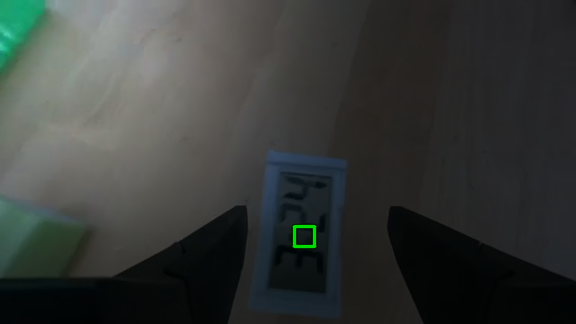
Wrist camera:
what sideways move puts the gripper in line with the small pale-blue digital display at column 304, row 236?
0.005 m left.

